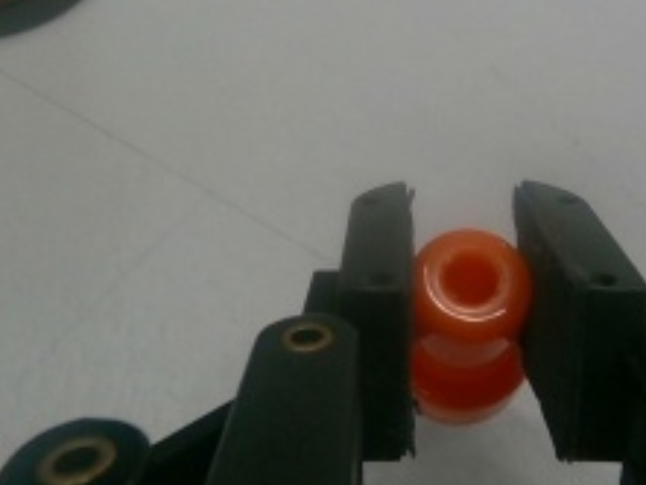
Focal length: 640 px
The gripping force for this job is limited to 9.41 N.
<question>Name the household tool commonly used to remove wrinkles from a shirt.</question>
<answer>A clothes iron</answer>
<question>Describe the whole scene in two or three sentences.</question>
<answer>A black two-jawed gripper reaches in from the bottom of the photo, with a glossy orange rounded object between its jaws. Behind it is a plain, pale surface with a few faint lines. Part of something dark shows in the top left corner.</answer>
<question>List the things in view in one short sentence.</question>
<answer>A black gripper, a shiny orange rounded object, a pale surface and part of a dark object in the top left corner are in view.</answer>
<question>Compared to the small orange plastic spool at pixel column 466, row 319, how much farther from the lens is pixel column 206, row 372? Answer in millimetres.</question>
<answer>71mm</answer>
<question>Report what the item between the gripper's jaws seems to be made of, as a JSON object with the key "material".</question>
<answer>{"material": "plastic"}</answer>
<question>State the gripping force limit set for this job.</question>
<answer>9.41 N</answer>
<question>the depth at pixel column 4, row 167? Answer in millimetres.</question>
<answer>214mm</answer>
